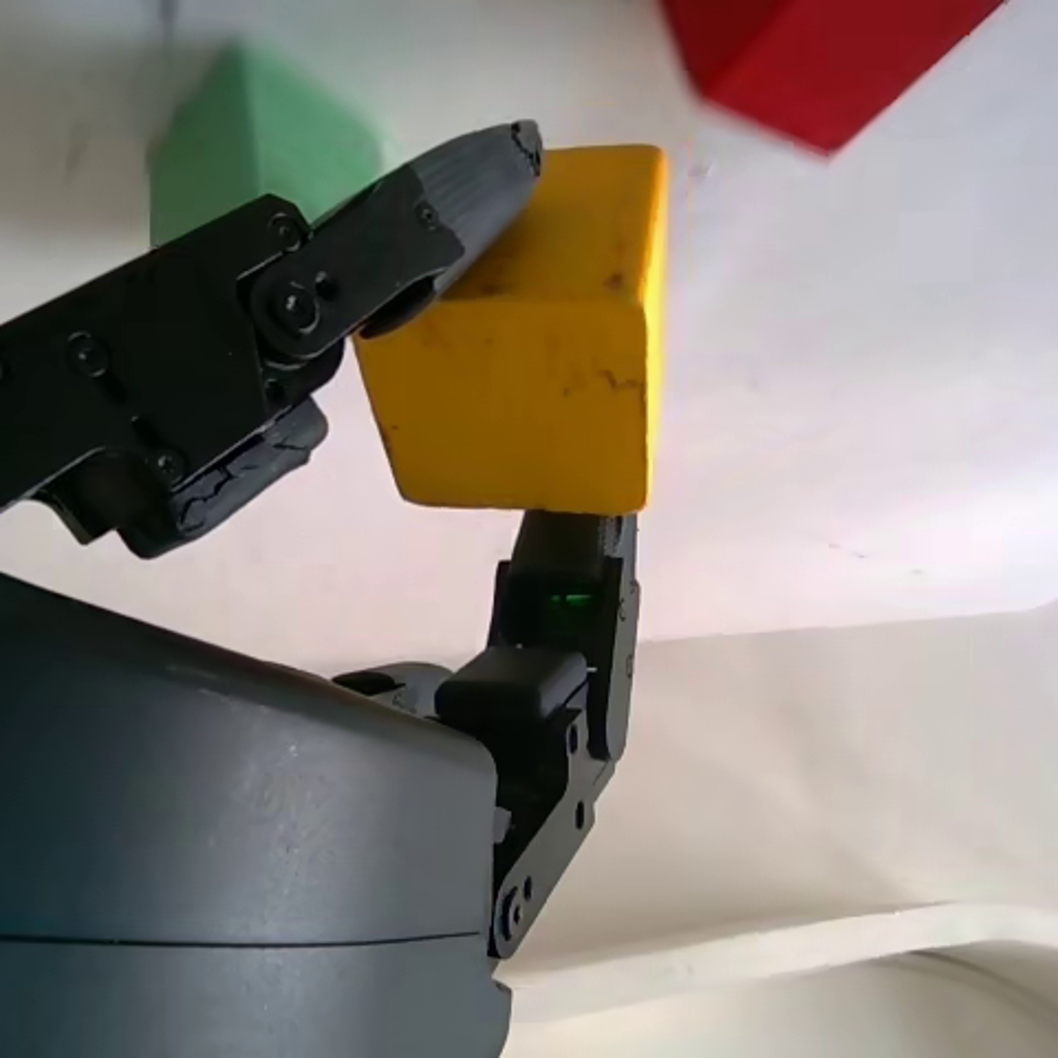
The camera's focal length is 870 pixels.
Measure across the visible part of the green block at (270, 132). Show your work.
Actual span: about 5.5 cm
Opposite edges: (153, 151), (359, 118)
Apparent span = sqrt((359 - 153)^2 + (151 - 118)^2) = 209 px
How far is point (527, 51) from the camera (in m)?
0.22
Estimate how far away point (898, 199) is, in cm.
28.7
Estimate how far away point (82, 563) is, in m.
0.45
